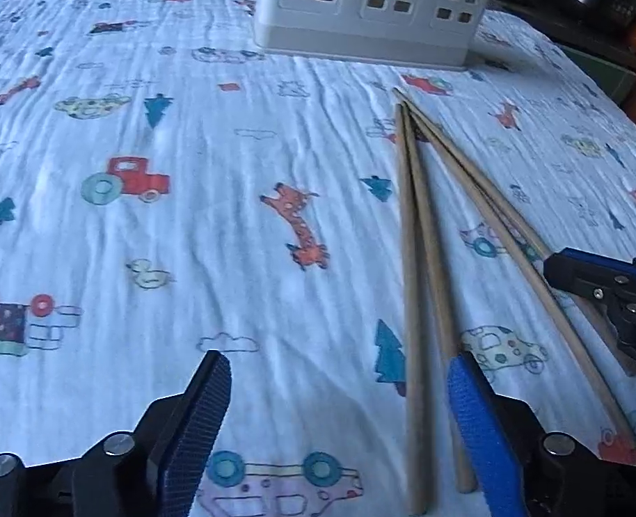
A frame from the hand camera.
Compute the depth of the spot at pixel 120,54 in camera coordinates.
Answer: Roughly 27.2 cm.
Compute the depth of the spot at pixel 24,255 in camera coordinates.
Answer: Roughly 15.9 cm.
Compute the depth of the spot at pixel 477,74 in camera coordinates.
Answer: Roughly 34.8 cm.
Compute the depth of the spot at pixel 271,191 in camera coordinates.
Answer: Roughly 20.7 cm.
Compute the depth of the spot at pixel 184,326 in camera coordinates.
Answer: Roughly 15.6 cm.
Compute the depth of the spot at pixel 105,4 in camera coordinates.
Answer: Roughly 33.4 cm.
